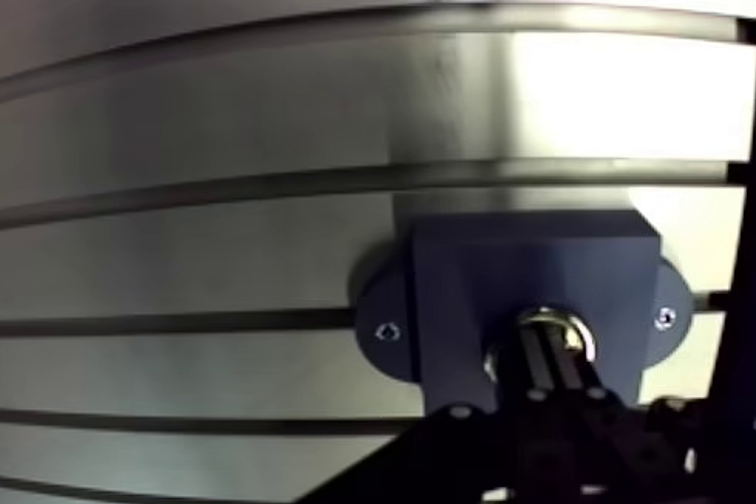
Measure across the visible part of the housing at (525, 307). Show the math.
True span ≈ 11.7 cm
Opposite edges: (355, 318), (691, 297)
Apparent span = √((691 − 355)² + (318 − 297)²) = 337 px
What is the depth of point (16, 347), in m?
0.216
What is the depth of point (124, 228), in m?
0.192
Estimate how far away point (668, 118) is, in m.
0.175
